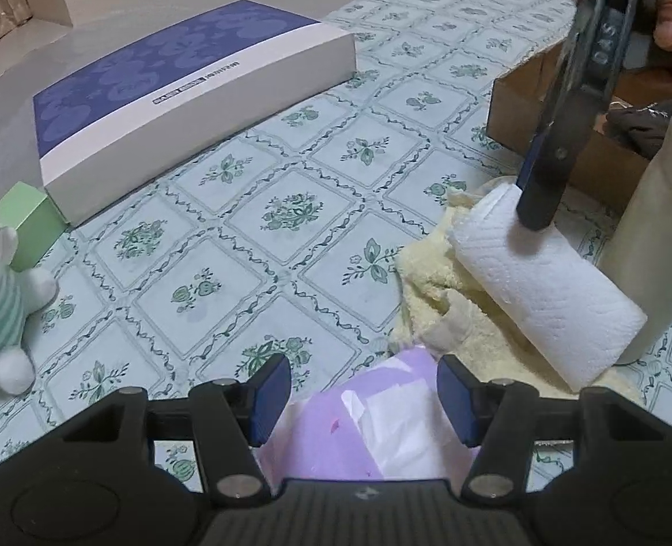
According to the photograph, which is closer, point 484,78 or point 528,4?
point 484,78

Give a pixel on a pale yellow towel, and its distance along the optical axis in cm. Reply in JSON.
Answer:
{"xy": [435, 274], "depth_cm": 23.7}

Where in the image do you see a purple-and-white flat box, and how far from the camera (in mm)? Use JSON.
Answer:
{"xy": [193, 90], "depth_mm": 377}

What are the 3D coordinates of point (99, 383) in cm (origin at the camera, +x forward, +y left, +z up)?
(26.7, 16.9, -7.9)

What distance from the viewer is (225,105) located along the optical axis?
39.3 cm

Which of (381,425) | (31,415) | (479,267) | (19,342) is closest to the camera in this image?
(381,425)

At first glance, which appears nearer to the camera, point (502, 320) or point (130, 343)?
point (502, 320)

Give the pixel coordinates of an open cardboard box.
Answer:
(654, 136)

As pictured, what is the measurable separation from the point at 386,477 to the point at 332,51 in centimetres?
42.4

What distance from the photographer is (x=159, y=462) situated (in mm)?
228

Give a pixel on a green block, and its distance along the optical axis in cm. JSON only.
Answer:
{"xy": [32, 222], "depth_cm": 32.3}

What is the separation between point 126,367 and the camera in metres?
0.273

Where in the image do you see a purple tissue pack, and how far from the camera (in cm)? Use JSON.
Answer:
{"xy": [372, 430], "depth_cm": 17.0}

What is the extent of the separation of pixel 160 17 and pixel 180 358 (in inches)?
30.37

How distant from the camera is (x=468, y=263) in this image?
22.6 centimetres

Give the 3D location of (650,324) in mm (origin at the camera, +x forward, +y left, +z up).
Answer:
(201, -183, -32)

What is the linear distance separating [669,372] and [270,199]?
1.132 feet

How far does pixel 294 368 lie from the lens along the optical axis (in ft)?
0.878

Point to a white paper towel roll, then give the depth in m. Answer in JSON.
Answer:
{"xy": [545, 286], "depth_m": 0.206}

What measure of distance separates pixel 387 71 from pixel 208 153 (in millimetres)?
230

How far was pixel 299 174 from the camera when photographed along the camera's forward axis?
0.375 metres

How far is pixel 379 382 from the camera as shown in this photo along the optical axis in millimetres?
191

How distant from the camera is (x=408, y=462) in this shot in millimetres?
155
